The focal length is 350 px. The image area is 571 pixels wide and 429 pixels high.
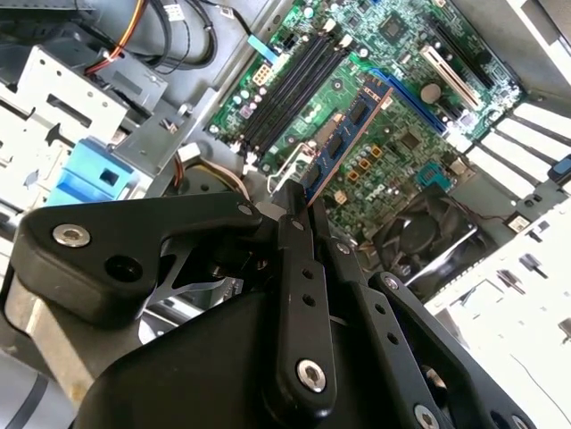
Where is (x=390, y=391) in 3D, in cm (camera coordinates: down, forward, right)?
(3.4, 6.7, 2.0)

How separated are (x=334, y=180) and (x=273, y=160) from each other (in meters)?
0.075

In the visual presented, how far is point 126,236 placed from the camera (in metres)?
0.077

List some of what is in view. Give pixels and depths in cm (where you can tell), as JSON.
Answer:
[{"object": "ram", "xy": [349, 142]}, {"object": "green motherboard", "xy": [392, 133], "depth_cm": 39.0}]

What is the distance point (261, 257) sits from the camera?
111 millimetres

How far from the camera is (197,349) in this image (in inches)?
2.57

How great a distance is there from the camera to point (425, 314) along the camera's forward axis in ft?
0.346

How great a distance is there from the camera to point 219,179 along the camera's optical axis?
1.369ft

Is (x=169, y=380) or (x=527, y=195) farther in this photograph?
(x=527, y=195)

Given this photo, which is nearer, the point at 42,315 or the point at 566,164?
the point at 42,315

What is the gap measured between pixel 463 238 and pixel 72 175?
0.304 metres

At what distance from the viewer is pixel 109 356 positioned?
6.3cm

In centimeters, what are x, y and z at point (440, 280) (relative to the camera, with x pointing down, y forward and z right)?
(5.9, 31.3, 13.9)

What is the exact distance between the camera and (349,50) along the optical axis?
34.4 cm

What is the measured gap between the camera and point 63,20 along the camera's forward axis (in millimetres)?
280

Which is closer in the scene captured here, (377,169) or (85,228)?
(85,228)

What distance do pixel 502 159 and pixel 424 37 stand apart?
0.144 m

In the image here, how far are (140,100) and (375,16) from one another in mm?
235
